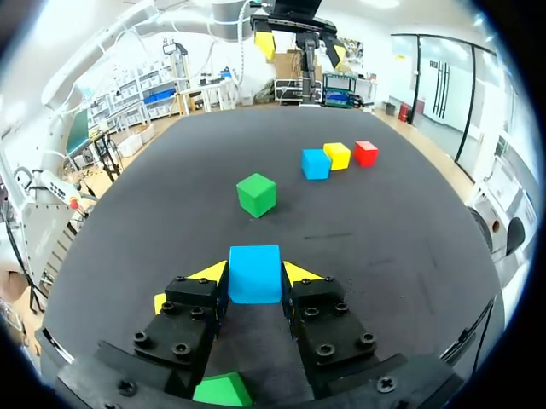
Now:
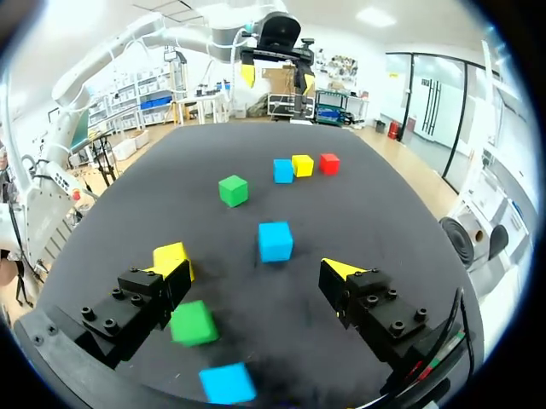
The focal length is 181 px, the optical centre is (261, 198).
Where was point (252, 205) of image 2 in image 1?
[283, 212]
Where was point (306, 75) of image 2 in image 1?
[335, 46]
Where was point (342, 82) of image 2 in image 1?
[349, 64]
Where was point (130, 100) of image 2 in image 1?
[132, 96]
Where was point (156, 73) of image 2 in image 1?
[157, 67]
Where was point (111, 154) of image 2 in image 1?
[116, 152]
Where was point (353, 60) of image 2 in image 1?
[358, 42]
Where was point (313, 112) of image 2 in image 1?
[322, 96]
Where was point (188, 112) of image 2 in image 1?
[193, 102]
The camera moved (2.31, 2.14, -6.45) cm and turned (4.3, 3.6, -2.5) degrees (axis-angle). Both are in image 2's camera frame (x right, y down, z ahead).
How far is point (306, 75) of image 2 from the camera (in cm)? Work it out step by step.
Match in image 1: (335, 46)
Lens distortion: too large to triangulate
Depth ≈ 25.1 cm
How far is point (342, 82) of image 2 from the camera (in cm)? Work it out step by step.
Match in image 1: (349, 64)
Lens distortion: too large to triangulate
Depth ≈ 345.5 cm
